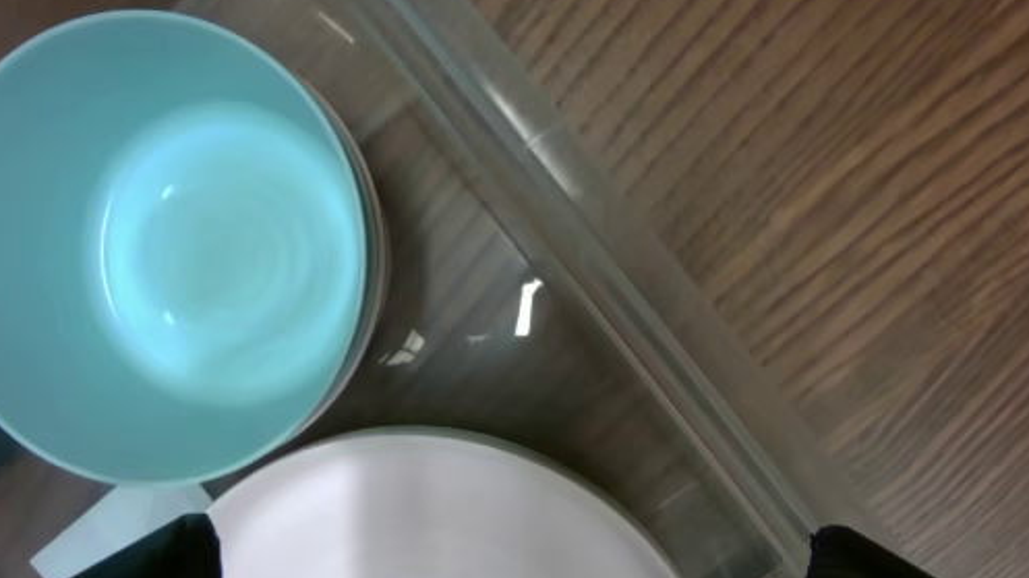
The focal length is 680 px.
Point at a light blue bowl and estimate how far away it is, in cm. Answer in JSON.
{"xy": [148, 218], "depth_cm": 21.4}
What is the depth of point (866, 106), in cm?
21.4
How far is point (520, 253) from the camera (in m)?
0.228
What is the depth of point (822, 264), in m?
0.218
